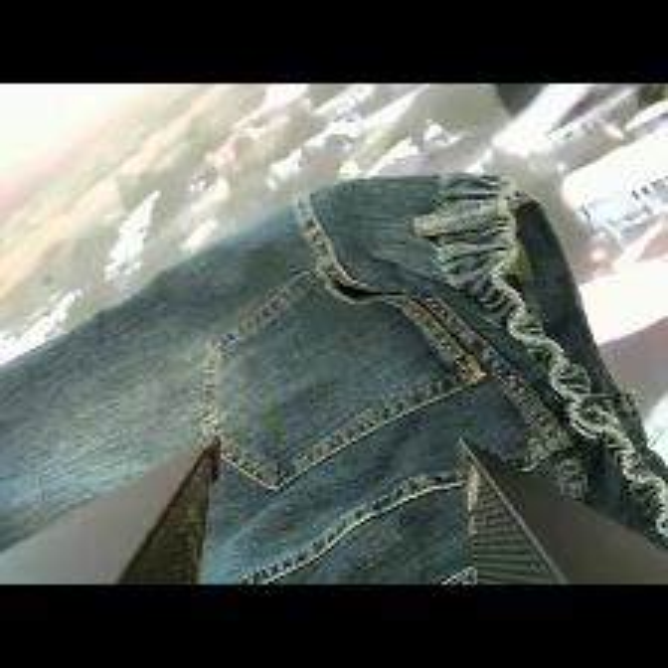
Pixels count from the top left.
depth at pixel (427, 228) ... 348 mm
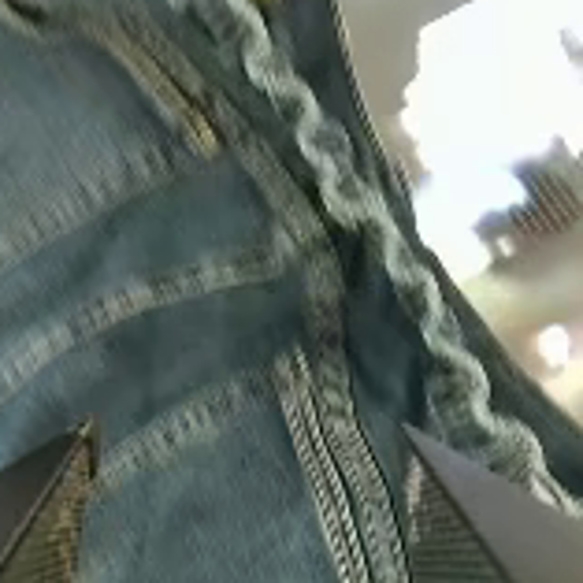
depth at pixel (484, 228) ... 386 mm
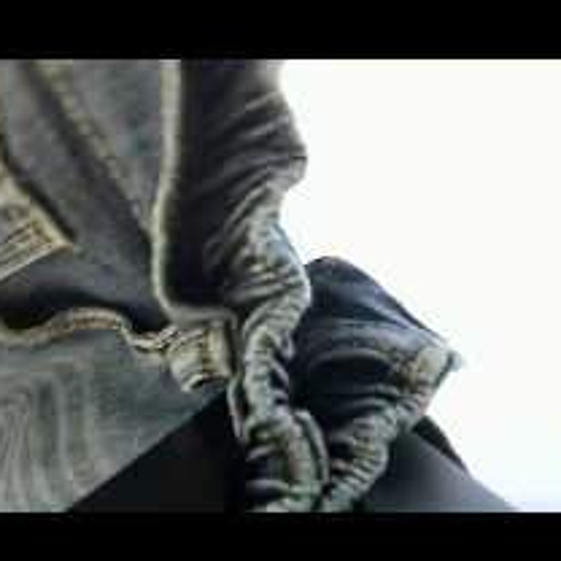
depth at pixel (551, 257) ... 189 mm
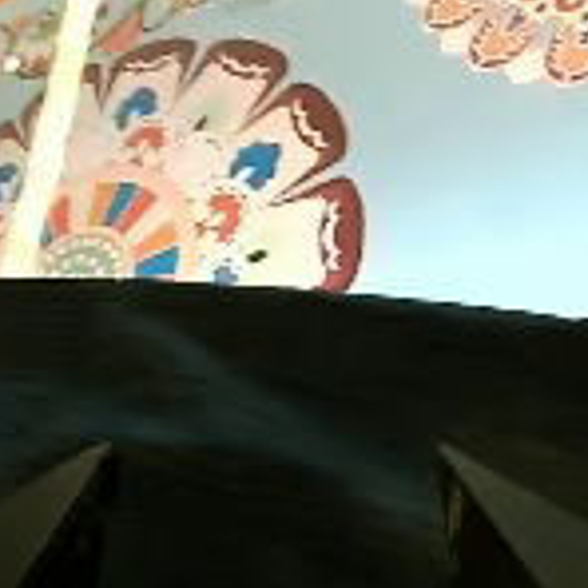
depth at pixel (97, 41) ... 847 mm
